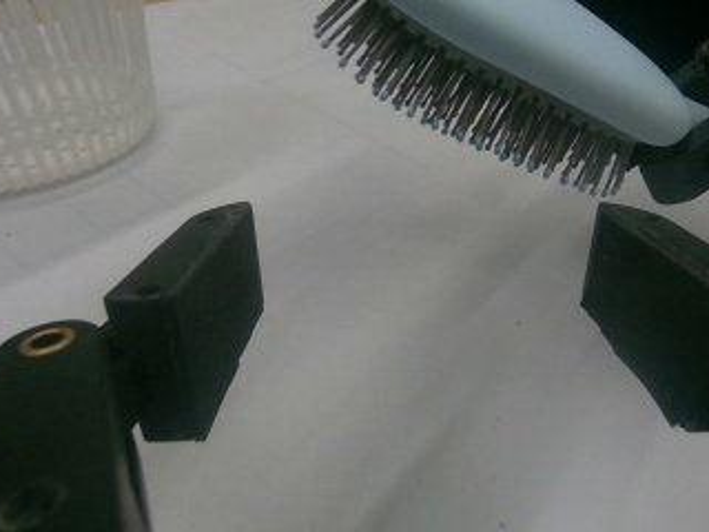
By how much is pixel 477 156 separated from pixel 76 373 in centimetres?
26.7

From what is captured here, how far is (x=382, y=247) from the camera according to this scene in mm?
227

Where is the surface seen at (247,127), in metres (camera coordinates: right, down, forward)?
(-0.062, -0.081, 0.288)

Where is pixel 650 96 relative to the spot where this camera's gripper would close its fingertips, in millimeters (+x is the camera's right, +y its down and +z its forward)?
(66, -42, 18)

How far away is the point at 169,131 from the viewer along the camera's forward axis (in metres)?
0.277

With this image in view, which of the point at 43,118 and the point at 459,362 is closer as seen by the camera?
the point at 459,362

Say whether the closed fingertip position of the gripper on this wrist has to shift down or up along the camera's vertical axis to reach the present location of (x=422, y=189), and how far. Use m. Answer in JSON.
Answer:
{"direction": "up", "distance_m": 0.038}

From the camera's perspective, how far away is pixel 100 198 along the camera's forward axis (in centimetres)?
23.3

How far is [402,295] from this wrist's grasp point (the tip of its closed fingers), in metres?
0.102

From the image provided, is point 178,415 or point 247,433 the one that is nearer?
point 178,415

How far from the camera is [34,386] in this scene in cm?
6.5

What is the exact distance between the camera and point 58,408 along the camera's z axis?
0.199 feet

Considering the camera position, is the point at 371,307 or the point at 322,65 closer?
the point at 371,307

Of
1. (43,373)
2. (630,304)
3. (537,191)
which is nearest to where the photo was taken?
(43,373)

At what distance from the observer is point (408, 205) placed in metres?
0.252

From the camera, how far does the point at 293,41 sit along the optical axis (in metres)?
0.383

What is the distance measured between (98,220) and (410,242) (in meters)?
0.141

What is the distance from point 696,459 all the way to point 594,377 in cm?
4.4

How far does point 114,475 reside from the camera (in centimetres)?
5.2

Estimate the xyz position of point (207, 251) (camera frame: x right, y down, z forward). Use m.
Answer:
(-0.025, -0.003, 0.087)

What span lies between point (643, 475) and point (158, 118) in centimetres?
29.4

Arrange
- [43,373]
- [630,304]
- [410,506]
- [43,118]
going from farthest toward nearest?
[43,118]
[410,506]
[630,304]
[43,373]

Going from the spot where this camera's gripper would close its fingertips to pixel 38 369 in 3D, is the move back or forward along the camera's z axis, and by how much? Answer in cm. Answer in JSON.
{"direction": "back", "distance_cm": 3.9}

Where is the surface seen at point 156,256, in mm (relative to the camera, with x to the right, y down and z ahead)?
(-34, -2, 87)

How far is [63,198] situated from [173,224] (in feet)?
0.171

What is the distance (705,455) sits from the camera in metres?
0.165
